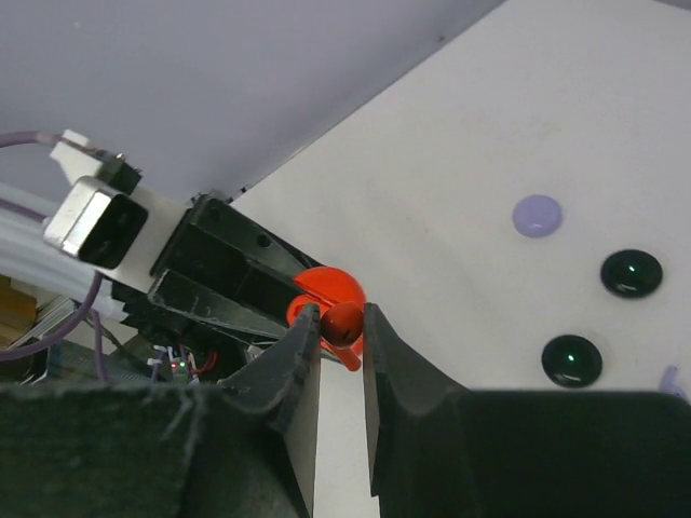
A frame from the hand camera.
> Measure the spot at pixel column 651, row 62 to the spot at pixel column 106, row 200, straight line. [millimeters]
The segment joining the spot at pixel column 651, row 62 and the spot at pixel column 106, row 200 has a length of 612 millimeters.
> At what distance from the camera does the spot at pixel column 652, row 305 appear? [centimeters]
The range from the camera to the spot at pixel column 652, row 305 is 37.9 centimeters.
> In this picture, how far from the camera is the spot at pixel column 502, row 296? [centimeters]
From the viewpoint of this photo, the spot at pixel column 502, row 296 is 44.3 centimeters away.
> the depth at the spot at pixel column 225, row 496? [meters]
The camera is separated from the spot at pixel column 225, row 496 by 0.039 meters.
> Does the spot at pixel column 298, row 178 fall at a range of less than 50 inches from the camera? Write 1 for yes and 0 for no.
1
